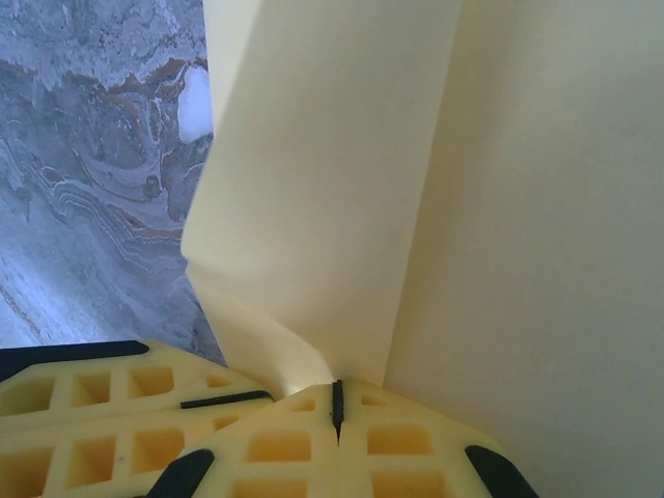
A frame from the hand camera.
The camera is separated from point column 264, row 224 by 9.5 cm.
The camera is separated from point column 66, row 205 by 15.4 cm.
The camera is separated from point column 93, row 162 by 13.3 cm.
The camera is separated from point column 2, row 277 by 22.4 cm.
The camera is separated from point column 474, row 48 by 6.1 cm.
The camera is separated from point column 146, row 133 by 11.3 cm.
